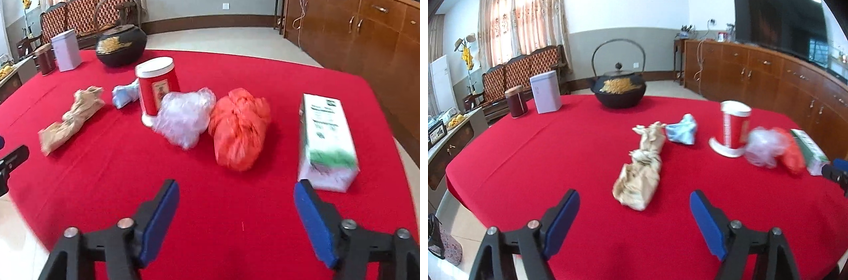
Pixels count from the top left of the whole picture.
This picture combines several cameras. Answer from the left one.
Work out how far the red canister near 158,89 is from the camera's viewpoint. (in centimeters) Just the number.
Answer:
24
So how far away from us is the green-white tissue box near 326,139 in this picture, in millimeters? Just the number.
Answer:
197
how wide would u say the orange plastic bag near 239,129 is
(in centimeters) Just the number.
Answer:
6
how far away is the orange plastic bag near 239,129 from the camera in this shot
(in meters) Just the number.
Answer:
0.21
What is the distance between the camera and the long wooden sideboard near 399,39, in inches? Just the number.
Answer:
29
